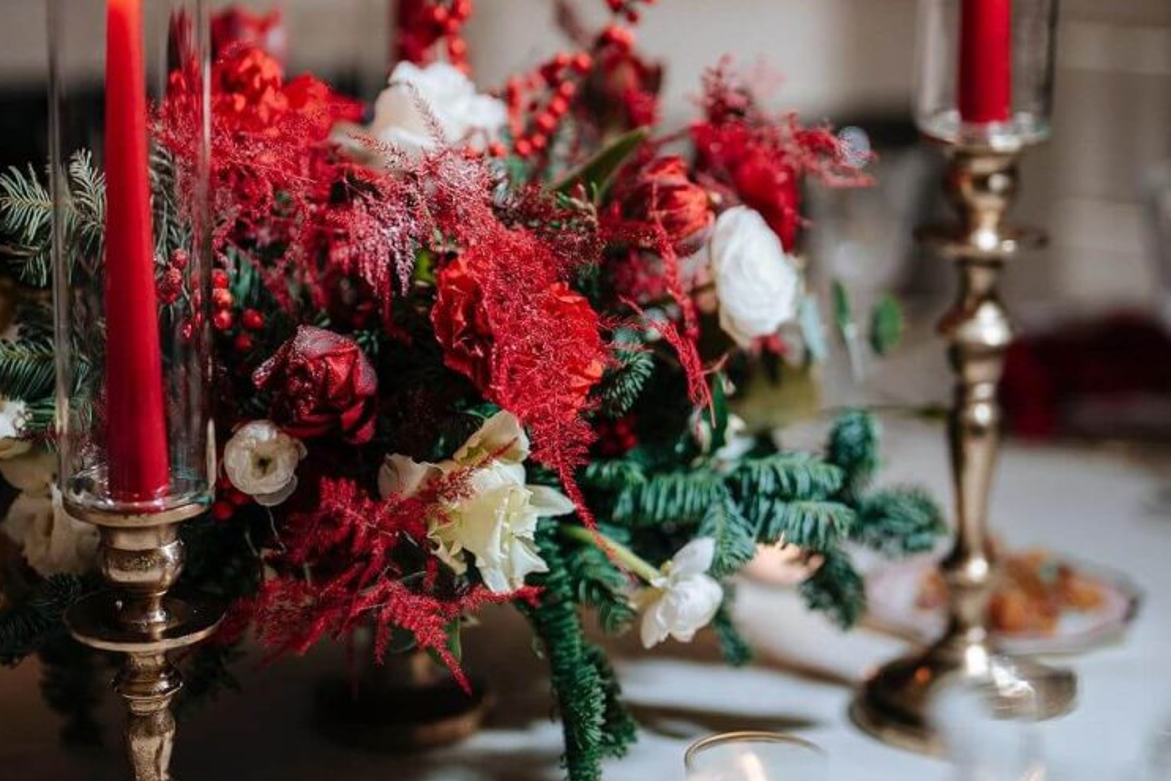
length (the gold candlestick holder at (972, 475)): 8 in
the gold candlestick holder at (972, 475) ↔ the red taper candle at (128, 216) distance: 14 in
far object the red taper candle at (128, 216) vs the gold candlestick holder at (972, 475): The gold candlestick holder
